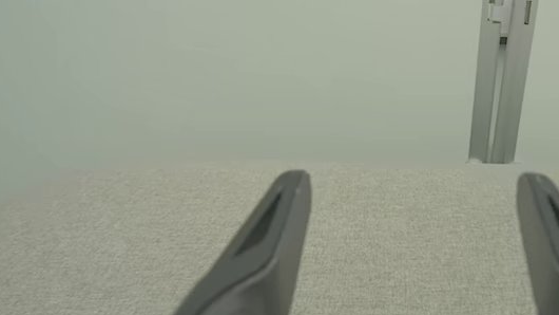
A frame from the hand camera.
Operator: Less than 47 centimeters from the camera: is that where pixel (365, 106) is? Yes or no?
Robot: no
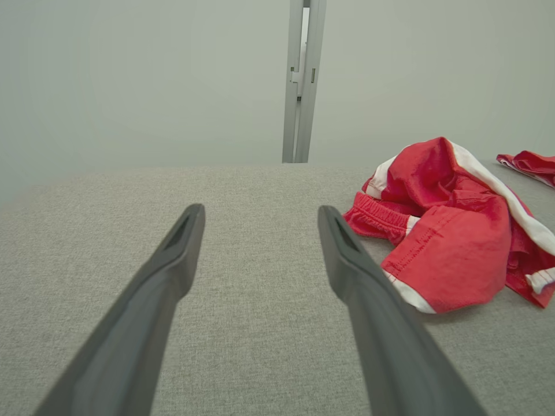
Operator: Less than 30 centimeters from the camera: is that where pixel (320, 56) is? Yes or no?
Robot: no
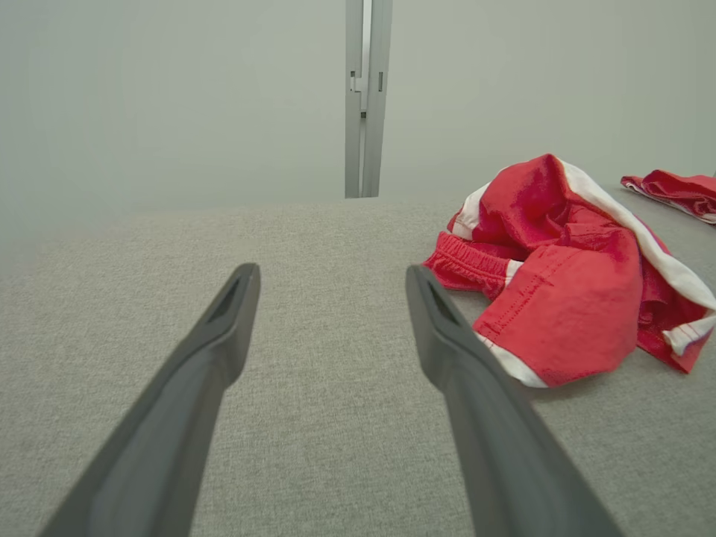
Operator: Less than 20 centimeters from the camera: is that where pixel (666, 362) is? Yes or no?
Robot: no
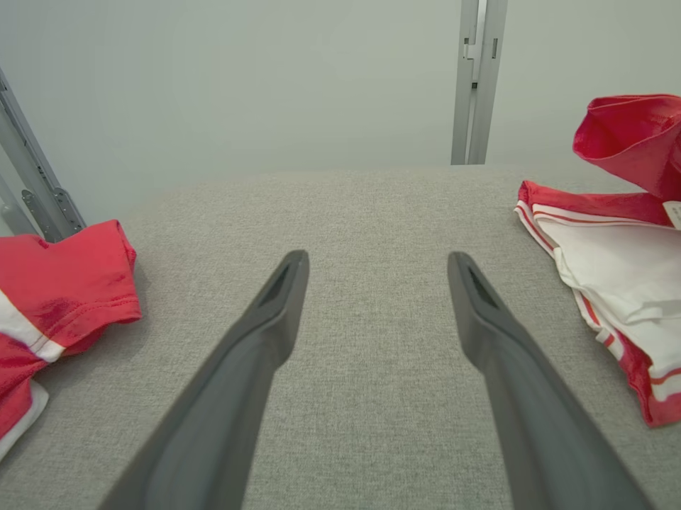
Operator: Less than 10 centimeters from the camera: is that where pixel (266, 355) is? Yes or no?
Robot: yes
